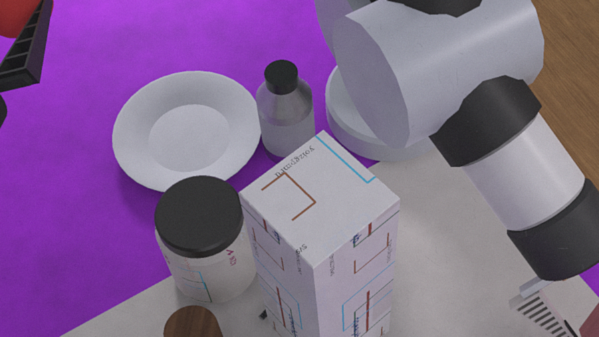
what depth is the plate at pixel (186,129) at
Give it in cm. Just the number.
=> 81.6
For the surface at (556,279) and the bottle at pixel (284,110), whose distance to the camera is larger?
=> bottle at pixel (284,110)
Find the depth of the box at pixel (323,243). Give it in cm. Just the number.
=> 49.2
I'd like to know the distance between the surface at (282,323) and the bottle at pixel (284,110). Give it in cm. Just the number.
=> 19.0
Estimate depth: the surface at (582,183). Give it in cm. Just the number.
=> 53.8
